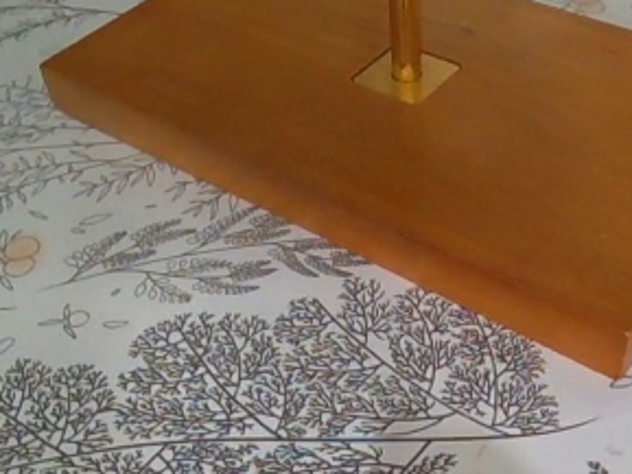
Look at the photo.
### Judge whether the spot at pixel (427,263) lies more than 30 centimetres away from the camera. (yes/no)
No

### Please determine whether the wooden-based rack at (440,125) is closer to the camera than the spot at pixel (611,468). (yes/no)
No

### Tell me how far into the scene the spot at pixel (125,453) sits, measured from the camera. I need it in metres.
0.202

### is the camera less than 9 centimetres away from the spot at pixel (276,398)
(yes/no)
No

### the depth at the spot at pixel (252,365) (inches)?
8.5

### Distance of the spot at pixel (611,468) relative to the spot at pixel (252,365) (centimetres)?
9.1

